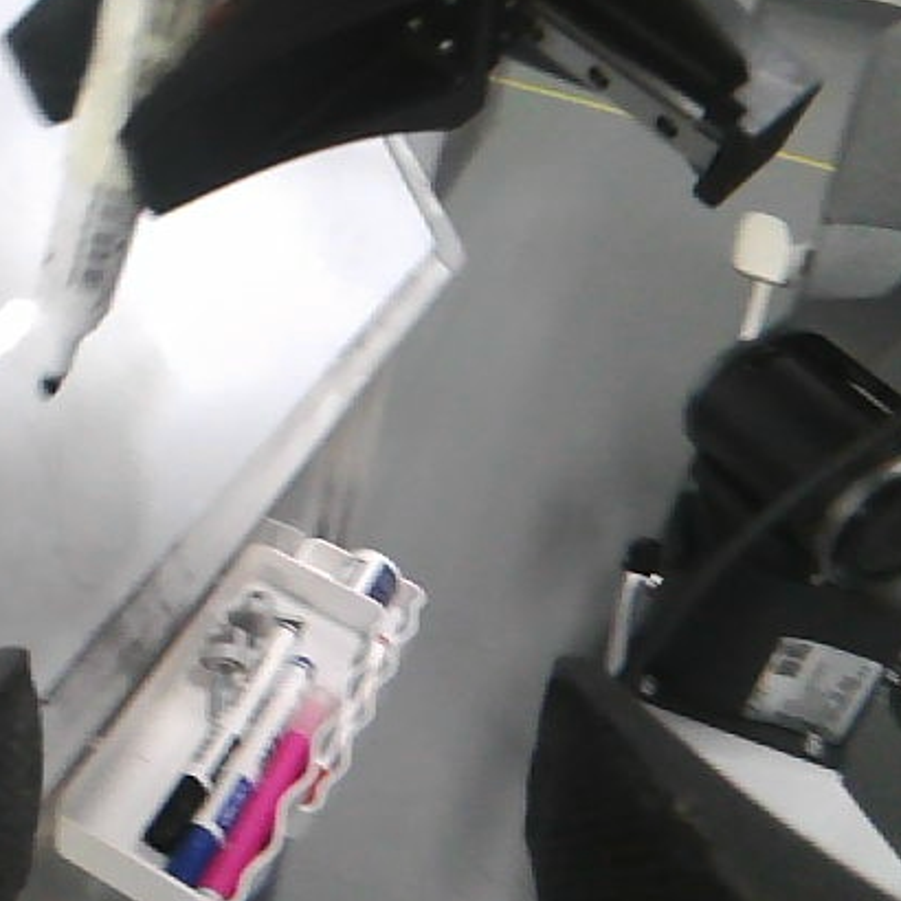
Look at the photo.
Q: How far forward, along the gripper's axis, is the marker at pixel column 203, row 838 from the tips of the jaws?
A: 11.1 in
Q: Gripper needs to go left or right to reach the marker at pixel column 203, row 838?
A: left
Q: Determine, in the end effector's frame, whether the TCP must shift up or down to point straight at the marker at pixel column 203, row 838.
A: down
